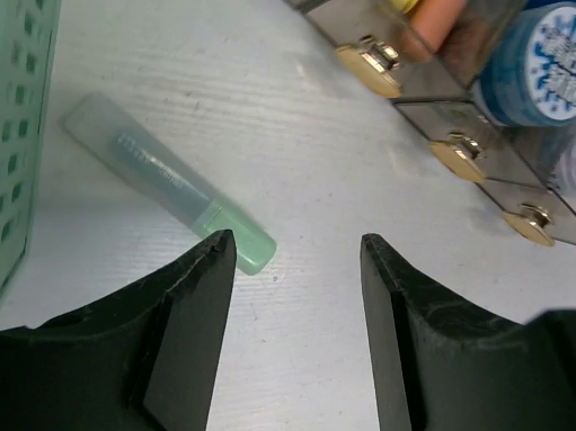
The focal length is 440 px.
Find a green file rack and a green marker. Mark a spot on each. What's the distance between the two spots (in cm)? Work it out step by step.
Green file rack: at (6, 87), depth ≈ 13.4 cm
Green marker: at (169, 182), depth ≈ 21.2 cm
Offset in the image plane ≈ 3.8 cm
Depth offset = 21.2 - 13.4 = 7.8 cm
Distance = sqrt(offset in the image plane^2 + depth offset^2) = sqrt(3.8^2 + 7.8^2) = 8.7 cm
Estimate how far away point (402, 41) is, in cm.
20.5
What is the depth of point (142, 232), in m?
0.223
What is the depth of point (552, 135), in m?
0.257
